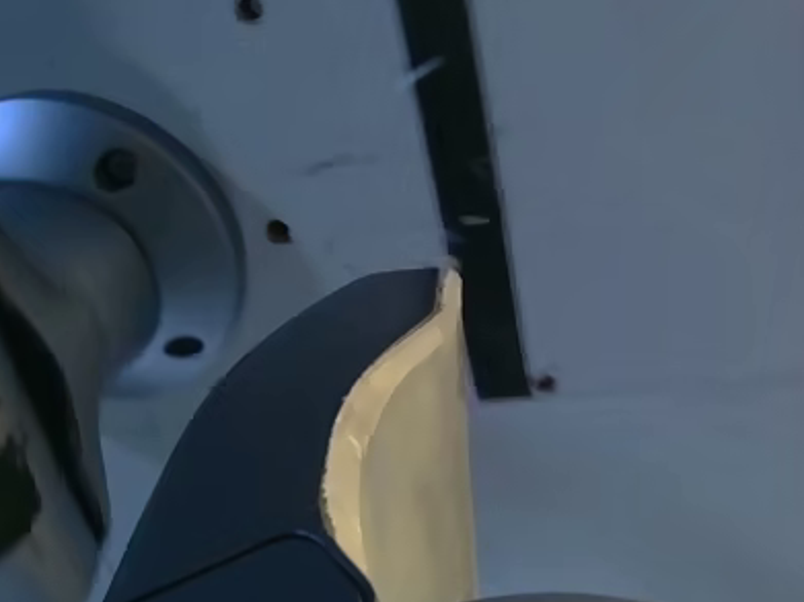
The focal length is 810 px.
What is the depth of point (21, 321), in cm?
18.6
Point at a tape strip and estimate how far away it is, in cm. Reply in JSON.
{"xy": [461, 169], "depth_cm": 24.3}
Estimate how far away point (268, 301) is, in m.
0.274
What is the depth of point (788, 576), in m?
0.321
